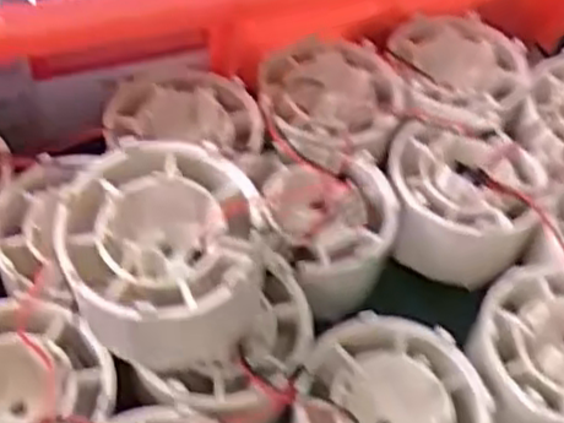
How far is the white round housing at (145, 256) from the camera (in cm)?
22.9
